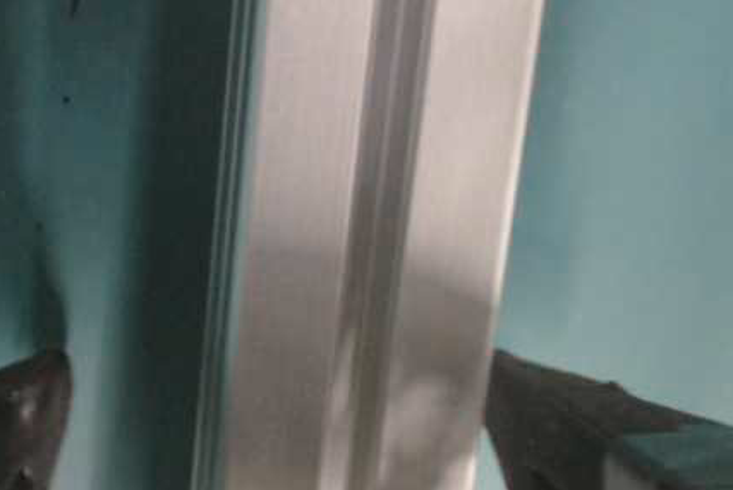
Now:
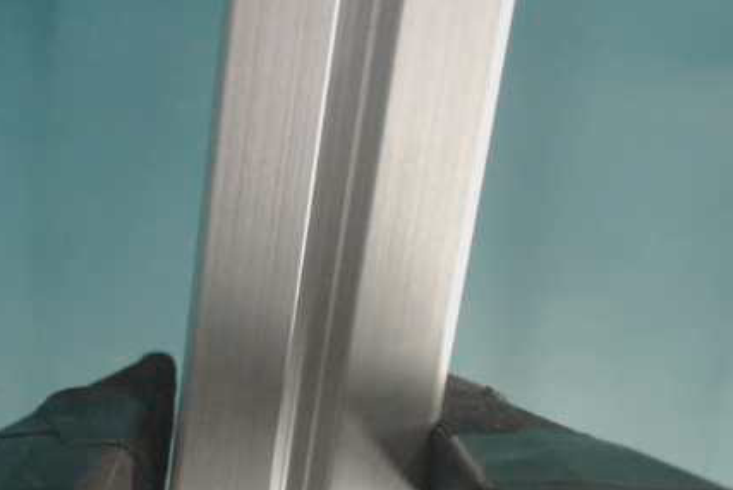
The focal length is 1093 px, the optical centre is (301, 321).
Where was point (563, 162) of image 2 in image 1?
[710, 149]
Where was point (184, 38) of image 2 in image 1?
out of view
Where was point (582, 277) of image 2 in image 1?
[724, 391]
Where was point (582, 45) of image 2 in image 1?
out of view
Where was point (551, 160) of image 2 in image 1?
[687, 143]
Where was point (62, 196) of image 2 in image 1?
out of view
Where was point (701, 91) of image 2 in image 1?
out of view
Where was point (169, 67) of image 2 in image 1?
out of view
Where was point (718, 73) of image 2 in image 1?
out of view
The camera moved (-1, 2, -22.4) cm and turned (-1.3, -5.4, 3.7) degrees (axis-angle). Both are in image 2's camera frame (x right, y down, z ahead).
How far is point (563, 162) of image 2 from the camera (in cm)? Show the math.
In image 1: (710, 149)
Lens distortion: small
Corrected for the turn = (710, 149) rotated by (1.3, 5.4, -3.7) degrees = (821, 85)
Parallax in x = 821 - 563 = 258 px
Pixels from centre = 821 - 301 = 520 px
Depth = (focal length * move right - pixels from centre * move ahead) / parallax = (1093 * (-1) - 520 * (-22.4)) / 258 = (-1093 - (-11648)) / 258 = 10555 / 258 = 40.9 cm
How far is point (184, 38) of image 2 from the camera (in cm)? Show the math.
In image 1: out of view, so can't triangulate
Estimated depth ≈ 39.5 cm
